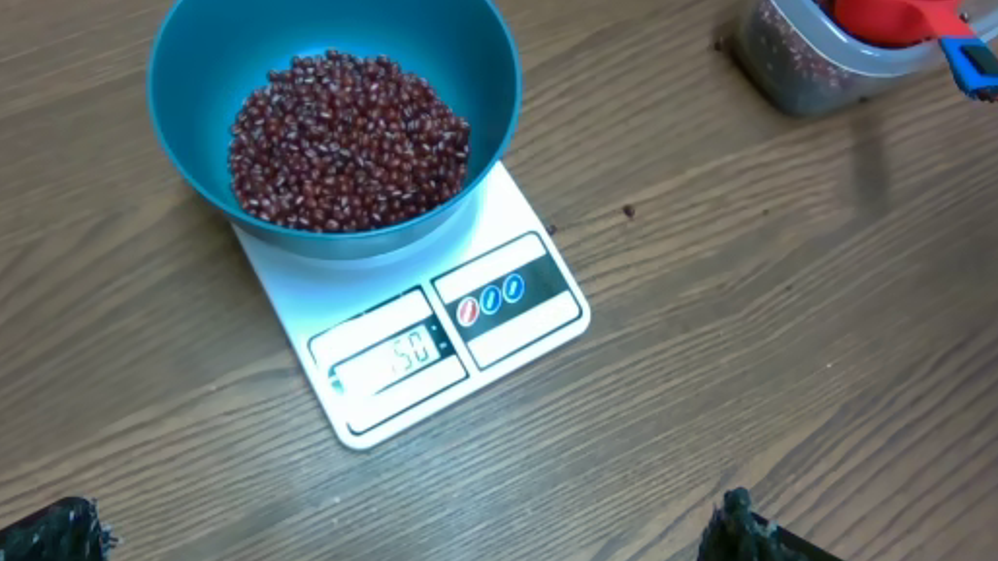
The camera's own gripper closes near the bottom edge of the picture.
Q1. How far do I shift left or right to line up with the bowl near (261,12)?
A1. About 7.8 centimetres to the left.

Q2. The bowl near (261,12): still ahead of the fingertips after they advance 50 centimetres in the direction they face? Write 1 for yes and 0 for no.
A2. 0

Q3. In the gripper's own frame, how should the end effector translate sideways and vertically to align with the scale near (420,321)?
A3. It's 0.4 centimetres to the right and 7.8 centimetres down in the gripper's frame.

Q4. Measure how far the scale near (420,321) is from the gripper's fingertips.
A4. Around 23.9 centimetres, I'd say.

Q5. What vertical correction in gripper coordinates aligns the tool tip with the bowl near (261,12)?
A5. The up/down offset of the bowl near (261,12) from the tool axis, in gripper coordinates, is 6.8 centimetres up.

